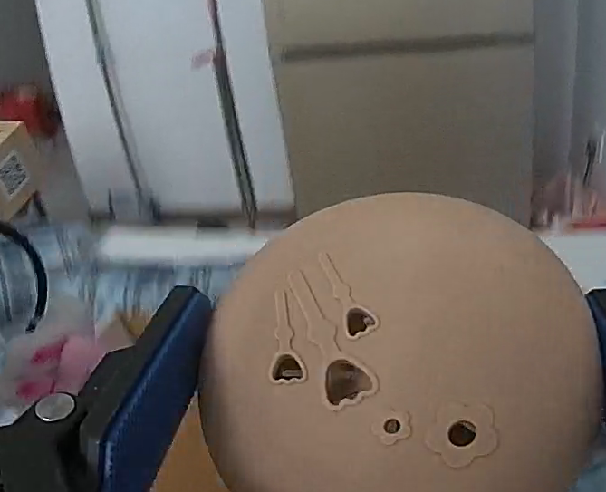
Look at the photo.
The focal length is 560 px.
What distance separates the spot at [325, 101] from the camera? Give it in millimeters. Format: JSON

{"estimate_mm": 1093}

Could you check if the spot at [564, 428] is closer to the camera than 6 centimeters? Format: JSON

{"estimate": false}

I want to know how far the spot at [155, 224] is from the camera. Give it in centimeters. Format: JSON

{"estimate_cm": 200.5}

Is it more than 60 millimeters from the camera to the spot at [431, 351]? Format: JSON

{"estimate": true}

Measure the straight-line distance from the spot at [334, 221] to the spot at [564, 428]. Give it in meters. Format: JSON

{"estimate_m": 0.060}

